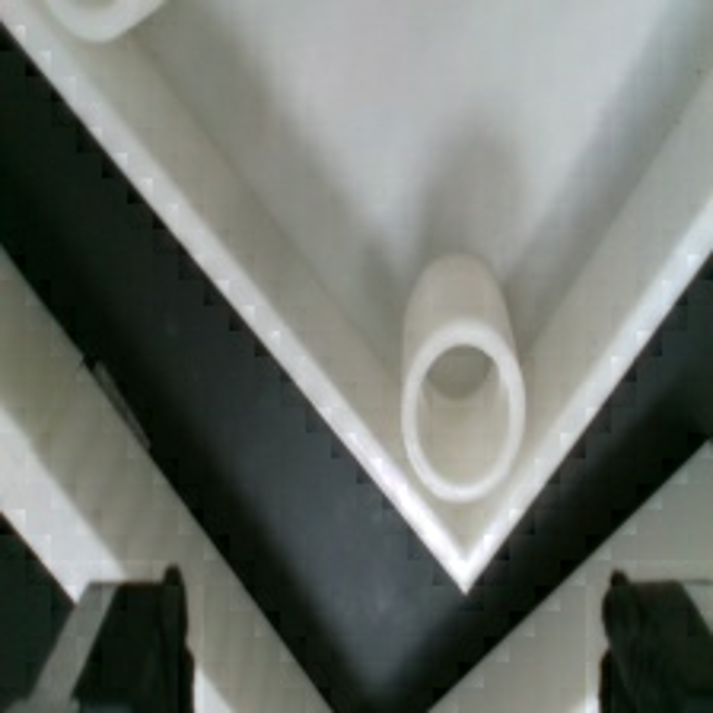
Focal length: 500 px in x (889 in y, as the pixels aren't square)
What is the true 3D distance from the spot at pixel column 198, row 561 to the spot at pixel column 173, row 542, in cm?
About 1.0 centimeters.

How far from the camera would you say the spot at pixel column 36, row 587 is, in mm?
About 206 millimeters.

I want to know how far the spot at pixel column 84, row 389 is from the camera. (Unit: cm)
Around 16.4 centimeters.

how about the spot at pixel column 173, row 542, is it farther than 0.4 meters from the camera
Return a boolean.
False

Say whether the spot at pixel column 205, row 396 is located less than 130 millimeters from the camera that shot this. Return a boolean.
False

